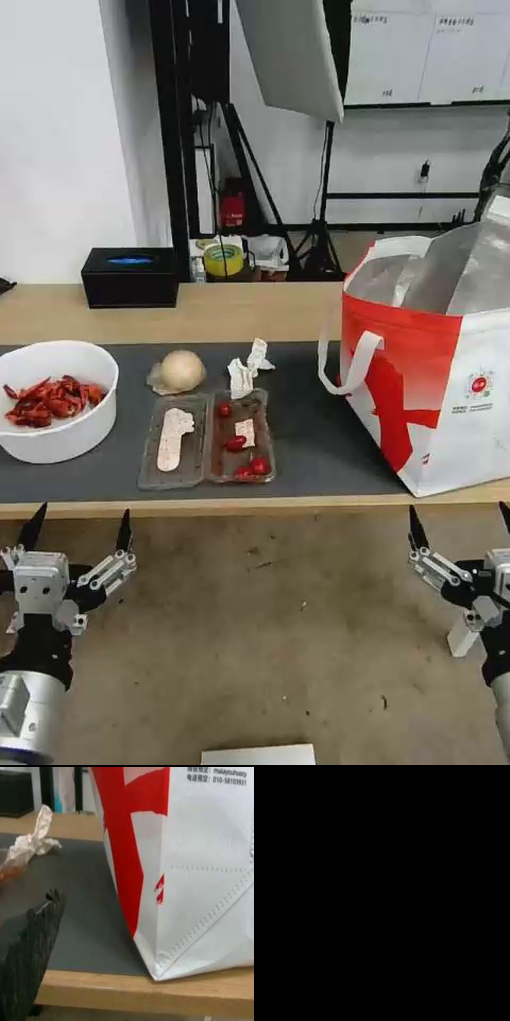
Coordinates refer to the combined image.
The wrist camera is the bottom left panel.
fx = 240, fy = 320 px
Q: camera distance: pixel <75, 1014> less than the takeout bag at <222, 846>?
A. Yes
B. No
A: B
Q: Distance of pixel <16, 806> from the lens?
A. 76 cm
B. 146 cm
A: A
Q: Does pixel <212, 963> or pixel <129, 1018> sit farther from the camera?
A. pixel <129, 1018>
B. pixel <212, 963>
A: A
